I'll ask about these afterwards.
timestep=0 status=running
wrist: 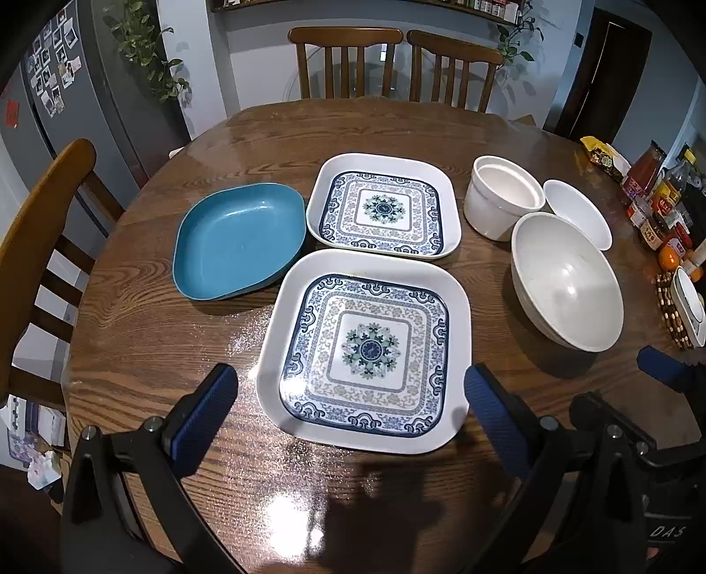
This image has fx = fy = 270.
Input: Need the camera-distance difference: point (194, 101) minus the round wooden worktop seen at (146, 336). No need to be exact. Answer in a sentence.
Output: Along the viewing axis, point (194, 101) lies beyond the round wooden worktop seen at (146, 336) by 66 cm.
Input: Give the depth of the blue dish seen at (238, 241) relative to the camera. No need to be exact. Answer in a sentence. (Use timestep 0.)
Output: The photo places the blue dish seen at (238, 241) at a depth of 25 cm.
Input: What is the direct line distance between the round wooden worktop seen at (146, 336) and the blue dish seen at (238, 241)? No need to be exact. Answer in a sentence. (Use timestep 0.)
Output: The vector from the round wooden worktop seen at (146, 336) to the blue dish seen at (238, 241) has a length of 13 cm.
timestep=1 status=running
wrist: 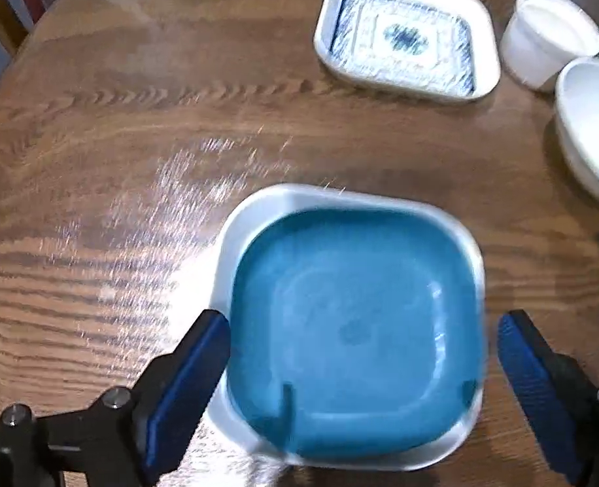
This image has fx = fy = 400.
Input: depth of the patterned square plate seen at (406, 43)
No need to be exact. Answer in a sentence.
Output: The distance between the camera and the patterned square plate seen at (406, 43) comes out to 30 cm.
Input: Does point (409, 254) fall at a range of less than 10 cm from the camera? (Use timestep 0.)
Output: no
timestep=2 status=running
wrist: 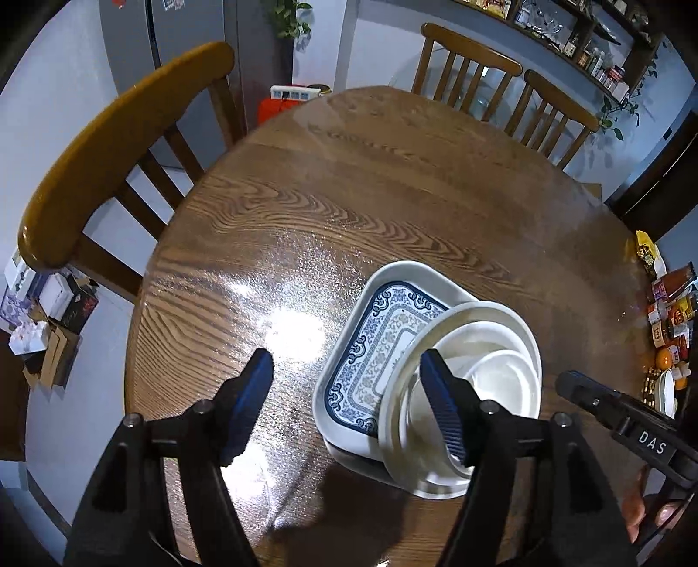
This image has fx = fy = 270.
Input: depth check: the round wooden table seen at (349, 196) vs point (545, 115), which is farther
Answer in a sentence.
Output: Seen from the camera, of the round wooden table seen at (349, 196) and point (545, 115) the further one is point (545, 115).
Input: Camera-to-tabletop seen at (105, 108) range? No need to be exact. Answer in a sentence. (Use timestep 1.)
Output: The depth of the tabletop seen at (105, 108) is 27 cm.
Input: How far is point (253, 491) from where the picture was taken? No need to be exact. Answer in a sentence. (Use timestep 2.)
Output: Seen from the camera, point (253, 491) lies at a depth of 16 cm.
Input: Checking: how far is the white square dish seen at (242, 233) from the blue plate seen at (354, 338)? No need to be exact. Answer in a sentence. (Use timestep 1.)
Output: In the real scene, the white square dish seen at (242, 233) and the blue plate seen at (354, 338) are separated by 8 cm, point to point.
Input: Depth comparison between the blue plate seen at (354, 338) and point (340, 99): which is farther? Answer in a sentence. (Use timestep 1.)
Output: Of the blue plate seen at (354, 338) and point (340, 99), the one farther from the camera is point (340, 99).
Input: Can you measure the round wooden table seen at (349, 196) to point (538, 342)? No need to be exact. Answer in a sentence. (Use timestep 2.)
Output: The segment joining the round wooden table seen at (349, 196) and point (538, 342) has a length of 29 cm.
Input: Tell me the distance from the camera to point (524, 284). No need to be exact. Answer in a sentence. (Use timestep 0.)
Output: Looking through the camera, point (524, 284) is about 17 cm away.
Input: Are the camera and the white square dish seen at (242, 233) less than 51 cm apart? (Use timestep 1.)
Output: yes
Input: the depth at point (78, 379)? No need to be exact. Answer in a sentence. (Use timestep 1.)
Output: Point (78, 379) sits 20 cm from the camera.
